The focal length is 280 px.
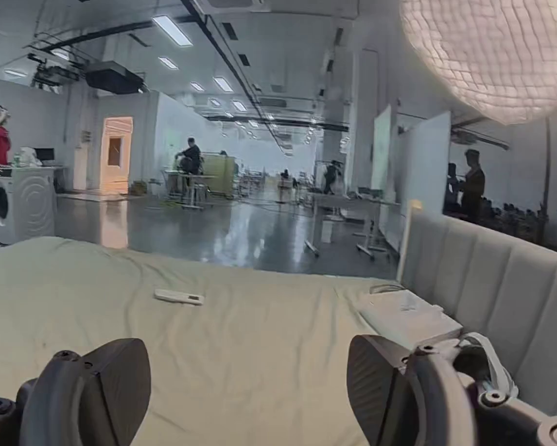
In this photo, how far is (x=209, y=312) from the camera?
31.19 inches

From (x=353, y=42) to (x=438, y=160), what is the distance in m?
3.526

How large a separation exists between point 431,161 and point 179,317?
10.187 feet

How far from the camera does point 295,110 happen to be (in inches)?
287.59

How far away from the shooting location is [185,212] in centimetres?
538.6

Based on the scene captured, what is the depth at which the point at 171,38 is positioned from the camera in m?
4.237

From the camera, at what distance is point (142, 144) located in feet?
22.102

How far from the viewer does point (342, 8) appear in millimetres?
5104

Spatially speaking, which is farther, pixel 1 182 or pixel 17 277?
pixel 1 182

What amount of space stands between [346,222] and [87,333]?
587.1 centimetres

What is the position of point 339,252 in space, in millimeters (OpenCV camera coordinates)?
(833, 390, 3677)

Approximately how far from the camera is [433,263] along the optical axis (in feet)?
3.061

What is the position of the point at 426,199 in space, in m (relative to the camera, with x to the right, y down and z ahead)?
(1.726, -0.271, 2.946)

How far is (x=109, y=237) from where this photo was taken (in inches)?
125.67

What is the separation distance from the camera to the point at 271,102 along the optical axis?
285.95 inches

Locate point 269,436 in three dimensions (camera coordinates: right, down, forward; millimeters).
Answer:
(-5, 368, 388)

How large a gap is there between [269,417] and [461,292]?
67.5cm

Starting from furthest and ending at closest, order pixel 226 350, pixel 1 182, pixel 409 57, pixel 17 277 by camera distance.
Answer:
pixel 409 57 → pixel 1 182 → pixel 17 277 → pixel 226 350

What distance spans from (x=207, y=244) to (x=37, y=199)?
7.079 feet

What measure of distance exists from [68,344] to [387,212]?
4744mm

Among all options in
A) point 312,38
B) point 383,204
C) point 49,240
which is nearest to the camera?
point 49,240

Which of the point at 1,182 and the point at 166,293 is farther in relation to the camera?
the point at 1,182
